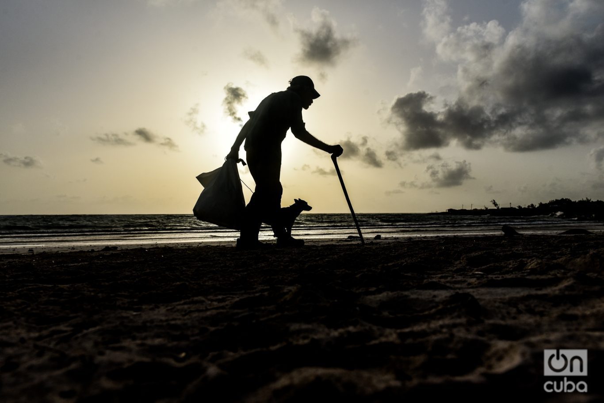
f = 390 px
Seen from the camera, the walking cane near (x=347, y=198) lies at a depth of 404 cm.
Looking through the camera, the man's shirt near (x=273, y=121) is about 357 cm away.
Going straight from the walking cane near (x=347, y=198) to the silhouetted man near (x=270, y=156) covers 95 cm.
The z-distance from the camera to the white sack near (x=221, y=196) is 362 cm.
